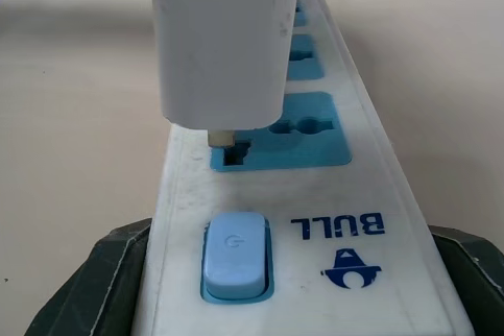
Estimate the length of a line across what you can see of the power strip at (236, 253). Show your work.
Real size ~ 5.6 cm
Edge pixels: (138, 297), (405, 178)
Size in pixels = sqrt((405 - 138)**2 + (297 - 178)**2) = 292 px
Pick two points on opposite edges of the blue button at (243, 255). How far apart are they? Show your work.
Real size ~ 1.0 cm
Edge pixels: (205, 255), (265, 255)
Size in pixels = 265 - 205 = 60 px
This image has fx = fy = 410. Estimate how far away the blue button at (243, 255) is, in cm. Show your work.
Distance from the camera = focal length * real size / size in pixels = 410 * 1.0 / 60 = 6.8 cm
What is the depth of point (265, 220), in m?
0.078
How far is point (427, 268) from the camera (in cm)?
6.9
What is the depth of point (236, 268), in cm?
6.7
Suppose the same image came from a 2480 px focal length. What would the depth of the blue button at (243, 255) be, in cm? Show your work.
Distance from the camera = focal length * real size / size in pixels = 2480 * 1.0 / 60 = 41.3 cm
